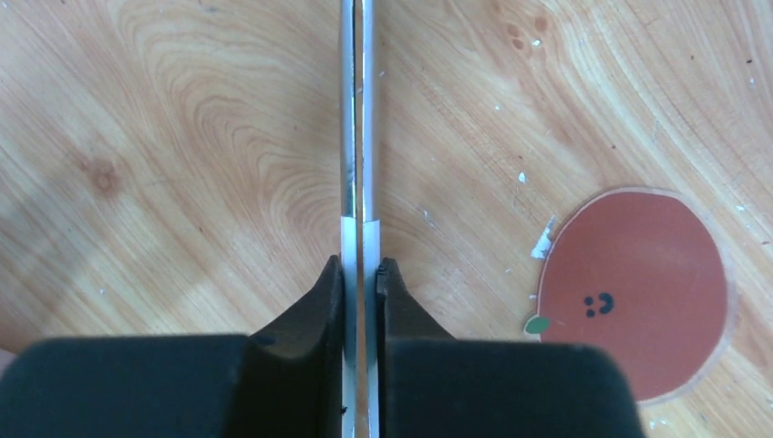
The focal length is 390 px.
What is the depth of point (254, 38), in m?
0.147
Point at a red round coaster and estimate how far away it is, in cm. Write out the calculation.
Position in the image: (630, 292)
Edge pixels: (556, 235), (730, 339)
Size in pixels = √((730 − 556)² + (339 − 235)²) = 203 px
True size ≈ 8.5 cm
Distance from the camera = focal length × true size / size in pixels = 390 × 8.5 / 203 = 16.3 cm
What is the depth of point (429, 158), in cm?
15.2
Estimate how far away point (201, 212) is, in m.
0.151
